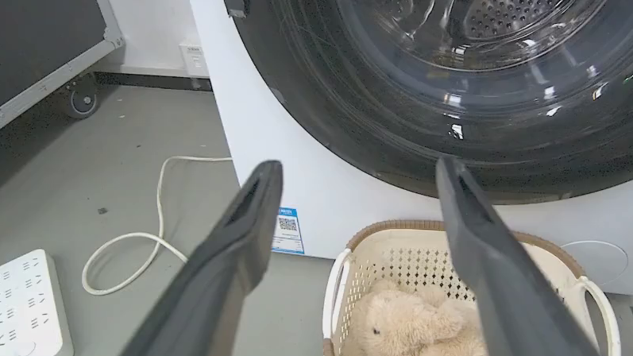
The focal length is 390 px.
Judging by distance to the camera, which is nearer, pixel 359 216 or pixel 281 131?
pixel 281 131

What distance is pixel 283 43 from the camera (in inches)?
14.94

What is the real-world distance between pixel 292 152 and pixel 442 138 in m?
0.198

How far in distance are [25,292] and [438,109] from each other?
0.709 meters

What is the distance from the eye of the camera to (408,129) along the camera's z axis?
1.327 ft

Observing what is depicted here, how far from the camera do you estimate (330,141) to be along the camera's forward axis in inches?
16.93

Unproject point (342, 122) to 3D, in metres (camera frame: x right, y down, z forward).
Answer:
(0.028, -0.059, 0.412)

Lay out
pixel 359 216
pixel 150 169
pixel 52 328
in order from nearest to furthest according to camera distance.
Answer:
pixel 359 216, pixel 52 328, pixel 150 169

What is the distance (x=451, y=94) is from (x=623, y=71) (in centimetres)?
16.8

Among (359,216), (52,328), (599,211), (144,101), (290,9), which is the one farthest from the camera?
(144,101)

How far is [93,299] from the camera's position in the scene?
2.275ft

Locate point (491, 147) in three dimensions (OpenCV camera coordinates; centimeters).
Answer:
(18.0, -3.1, 38.2)

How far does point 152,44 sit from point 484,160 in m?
1.058

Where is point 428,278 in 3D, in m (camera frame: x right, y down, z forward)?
(0.160, 0.144, 0.552)

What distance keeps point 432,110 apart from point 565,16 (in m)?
0.163

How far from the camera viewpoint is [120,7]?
1.093 m

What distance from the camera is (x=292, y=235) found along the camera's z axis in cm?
62.7

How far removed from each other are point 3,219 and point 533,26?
1.034 m

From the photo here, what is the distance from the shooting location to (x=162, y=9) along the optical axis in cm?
106.3

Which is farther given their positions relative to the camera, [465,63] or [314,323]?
[314,323]

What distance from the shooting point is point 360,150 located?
42.5cm

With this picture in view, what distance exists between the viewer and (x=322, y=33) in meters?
0.379

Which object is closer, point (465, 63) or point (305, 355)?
point (465, 63)
